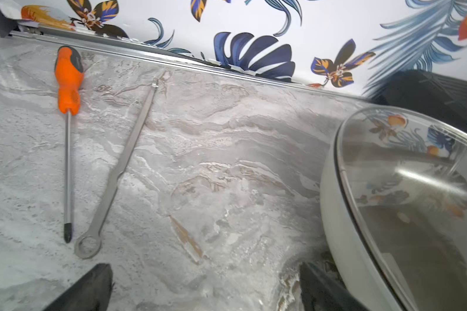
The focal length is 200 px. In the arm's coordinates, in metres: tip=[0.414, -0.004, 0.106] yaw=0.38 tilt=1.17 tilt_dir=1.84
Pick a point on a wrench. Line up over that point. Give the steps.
Wrench: pixel (118, 170)
Spot straight below the gripper: (181, 301)
Error right in the picture ≈ -0.079 m
Error up in the picture ≈ 0.110 m
Picture right, in the arm's axes = (cos(yaw), sin(yaw)) = (cos(0.38), sin(0.38)) = (0.929, 0.371)
Picture up, in the arm's axes = (-sin(yaw), cos(yaw)) = (-0.371, 0.929)
Move = error right × picture right + error up × picture up = -0.079 × (0.929, 0.371) + 0.110 × (-0.371, 0.929) = (-0.114, 0.073) m
Goal = tip + move = (0.414, -0.004) + (-0.114, 0.073) = (0.300, 0.069) m
Length of the move = √((-0.114)² + 0.073²) = 0.135 m
Already lined up (within 0.02 m)? 0.135 ≥ 0.02, so no
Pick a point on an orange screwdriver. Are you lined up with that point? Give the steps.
Orange screwdriver: pixel (68, 78)
Spot straight below the gripper: (181, 301)
Error right in the picture ≈ -0.164 m
Error up in the picture ≈ 0.216 m
Picture right, in the arm's axes = (cos(yaw), sin(yaw)) = (cos(0.38), sin(0.38)) = (0.929, 0.371)
Picture up, in the arm's axes = (-sin(yaw), cos(yaw)) = (-0.371, 0.929)
Move = error right × picture right + error up × picture up = -0.164 × (0.929, 0.371) + 0.216 × (-0.371, 0.929) = (-0.232, 0.140) m
Goal = tip + move = (0.414, -0.004) + (-0.232, 0.140) = (0.182, 0.136) m
Length of the move = √((-0.232)² + 0.140²) = 0.271 m
Lined up (within 0.02 m)? 0.271 ≥ 0.02, so no
